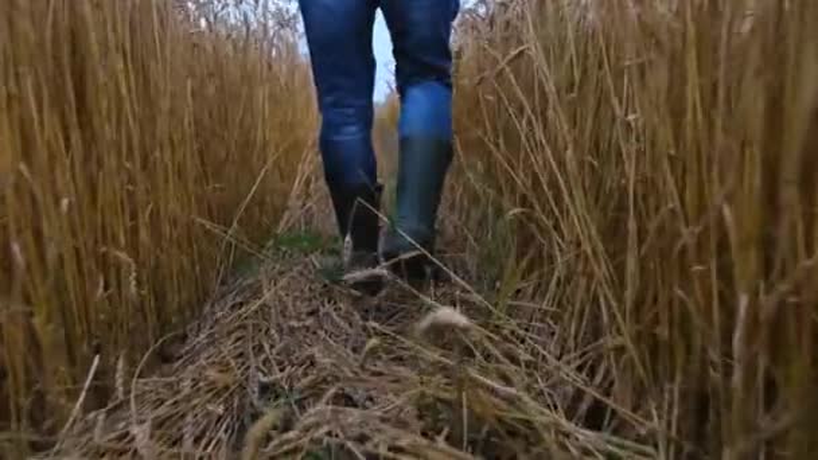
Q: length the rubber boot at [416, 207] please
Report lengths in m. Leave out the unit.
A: 0.34
